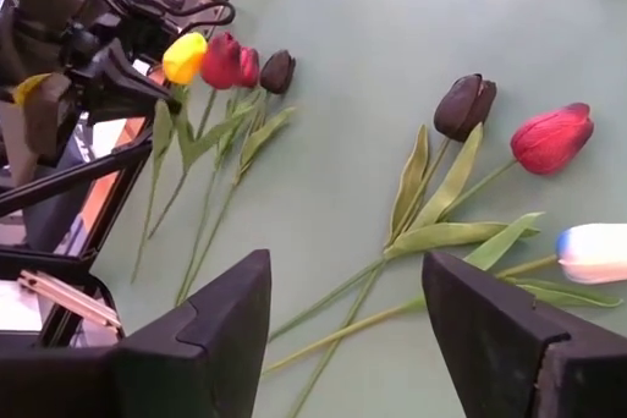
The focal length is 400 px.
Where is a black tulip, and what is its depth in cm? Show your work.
Location: (465, 104)
Edges: (447, 137), (482, 77)
Apparent size = √((482 - 447)² + (137 - 77)²) = 69 px
True size ≈ 4.6 cm
Distance = focal length · true size / apparent size = 400 · 4.6 / 69 = 26.7 cm
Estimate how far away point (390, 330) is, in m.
0.294
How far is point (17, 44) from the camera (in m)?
0.302
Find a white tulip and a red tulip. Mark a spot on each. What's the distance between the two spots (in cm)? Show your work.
White tulip: pixel (610, 252), depth ≈ 19.9 cm
Red tulip: pixel (550, 137), depth ≈ 23.0 cm
Gap across the image ≈ 6.4 cm
Depth gap = 23.0 - 19.9 = 3.1 cm
Straight-line distance = √(gap across the image² + depth gap²) = √(6.4² + 3.1²) = 7.1 cm
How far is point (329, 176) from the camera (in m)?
0.368
